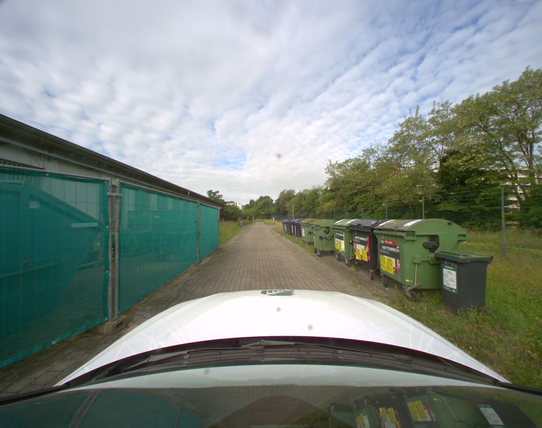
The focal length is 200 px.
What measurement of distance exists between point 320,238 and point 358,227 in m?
2.33

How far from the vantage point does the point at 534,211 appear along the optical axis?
45.4 feet

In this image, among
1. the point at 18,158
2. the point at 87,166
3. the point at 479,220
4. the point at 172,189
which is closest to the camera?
the point at 18,158

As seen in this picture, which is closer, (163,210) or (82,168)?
(163,210)

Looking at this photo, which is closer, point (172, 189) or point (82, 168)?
point (82, 168)

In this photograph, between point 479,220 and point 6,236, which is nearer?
point 6,236

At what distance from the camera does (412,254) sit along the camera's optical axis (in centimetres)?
352

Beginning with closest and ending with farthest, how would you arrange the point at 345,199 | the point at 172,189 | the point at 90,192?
the point at 90,192 < the point at 172,189 < the point at 345,199

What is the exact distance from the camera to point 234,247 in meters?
10.4

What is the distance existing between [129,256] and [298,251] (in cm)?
691

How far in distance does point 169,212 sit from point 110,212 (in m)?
1.60

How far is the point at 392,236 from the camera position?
390 centimetres

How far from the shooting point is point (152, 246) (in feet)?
12.1

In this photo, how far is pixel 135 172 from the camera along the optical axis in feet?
34.5

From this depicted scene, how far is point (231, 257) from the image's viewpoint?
755 cm

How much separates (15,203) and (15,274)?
0.67m

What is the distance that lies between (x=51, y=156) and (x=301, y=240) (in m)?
11.1

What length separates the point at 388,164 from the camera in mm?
28932

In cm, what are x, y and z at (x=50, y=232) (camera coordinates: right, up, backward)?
(-237, -21, -214)

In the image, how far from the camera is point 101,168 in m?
8.76

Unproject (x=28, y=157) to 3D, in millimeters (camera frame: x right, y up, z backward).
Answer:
(-7235, 1616, -5960)

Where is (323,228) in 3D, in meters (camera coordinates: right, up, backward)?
(1.87, -0.60, -7.79)

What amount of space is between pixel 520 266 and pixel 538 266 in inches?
27.3
